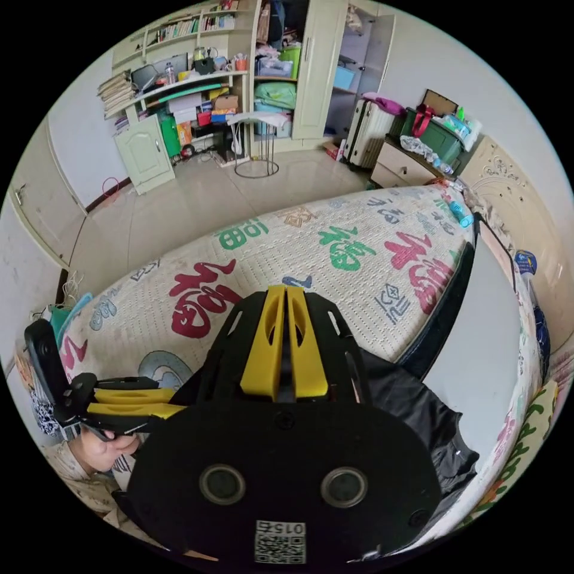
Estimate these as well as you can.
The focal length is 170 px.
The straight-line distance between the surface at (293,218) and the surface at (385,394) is 39.3 centimeters.
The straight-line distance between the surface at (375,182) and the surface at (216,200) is 163.4 centimeters.
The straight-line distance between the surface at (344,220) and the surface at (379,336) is 28.9 centimeters.
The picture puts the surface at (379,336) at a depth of 25.4 centimeters.
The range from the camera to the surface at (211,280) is 27.5 centimeters.
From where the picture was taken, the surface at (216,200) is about 133.0 centimeters away.
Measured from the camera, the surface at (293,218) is 37.2 centimeters away.
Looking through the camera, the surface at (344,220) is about 38.9 centimeters away.
